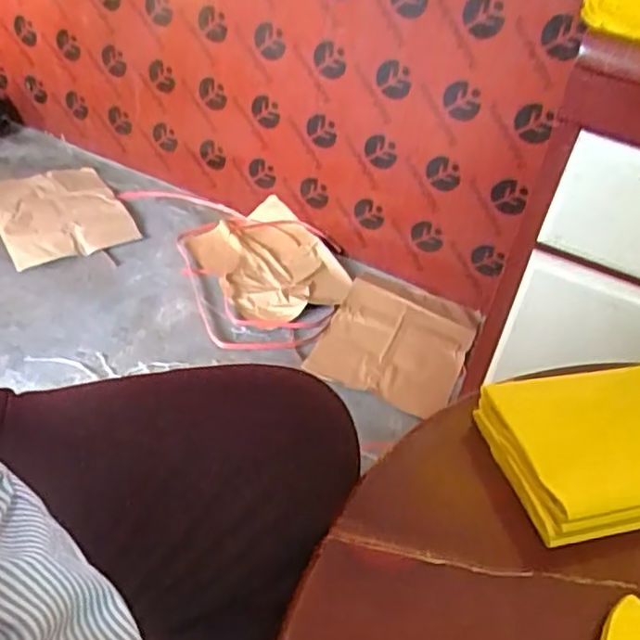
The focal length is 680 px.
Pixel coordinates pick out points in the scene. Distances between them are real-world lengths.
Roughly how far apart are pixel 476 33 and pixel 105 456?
965 millimetres

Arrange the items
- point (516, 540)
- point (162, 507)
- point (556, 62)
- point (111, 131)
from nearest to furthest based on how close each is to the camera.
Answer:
point (162, 507) → point (516, 540) → point (556, 62) → point (111, 131)

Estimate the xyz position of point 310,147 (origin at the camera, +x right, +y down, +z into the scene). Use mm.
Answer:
(-21, -373, 1464)

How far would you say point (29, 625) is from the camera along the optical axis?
0.803 ft

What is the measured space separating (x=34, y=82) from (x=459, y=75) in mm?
1118

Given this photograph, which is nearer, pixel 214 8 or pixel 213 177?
pixel 214 8

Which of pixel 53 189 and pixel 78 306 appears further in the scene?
pixel 53 189

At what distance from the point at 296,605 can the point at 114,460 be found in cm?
13.9

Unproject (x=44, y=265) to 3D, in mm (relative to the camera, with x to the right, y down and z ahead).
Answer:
(-573, -113, 1415)

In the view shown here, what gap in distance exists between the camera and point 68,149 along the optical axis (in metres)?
1.760

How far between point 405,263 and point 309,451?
1.093m

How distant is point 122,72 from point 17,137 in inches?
17.13

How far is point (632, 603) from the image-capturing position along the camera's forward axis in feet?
1.322

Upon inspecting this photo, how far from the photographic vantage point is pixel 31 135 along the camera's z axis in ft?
5.896

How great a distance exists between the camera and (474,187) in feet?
4.288

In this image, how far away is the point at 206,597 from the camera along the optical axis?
1.300 feet

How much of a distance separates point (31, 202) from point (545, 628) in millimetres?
1506

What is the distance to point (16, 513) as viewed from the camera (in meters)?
0.277

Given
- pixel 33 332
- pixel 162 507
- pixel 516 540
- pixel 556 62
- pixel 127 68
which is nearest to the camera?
pixel 162 507

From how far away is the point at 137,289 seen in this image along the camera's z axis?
1392 mm

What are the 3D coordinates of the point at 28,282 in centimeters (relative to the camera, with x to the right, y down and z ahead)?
(-59.4, -7.6, 138.1)

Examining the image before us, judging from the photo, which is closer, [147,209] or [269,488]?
[269,488]

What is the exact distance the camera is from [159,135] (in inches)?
64.74
